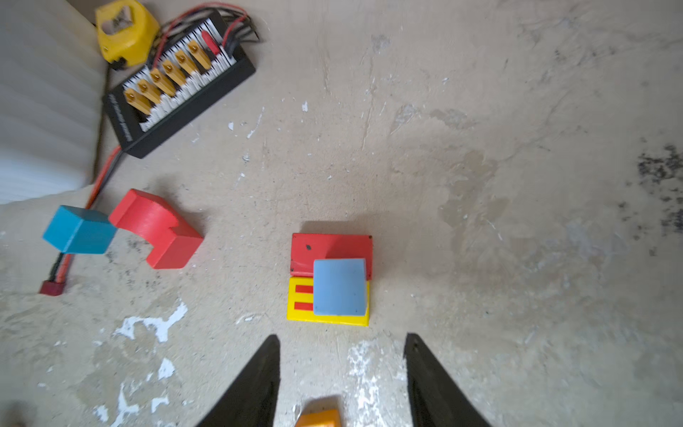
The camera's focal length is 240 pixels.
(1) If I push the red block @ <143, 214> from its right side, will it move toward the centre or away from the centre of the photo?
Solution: away from the centre
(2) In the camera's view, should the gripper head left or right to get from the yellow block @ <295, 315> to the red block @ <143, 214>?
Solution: left
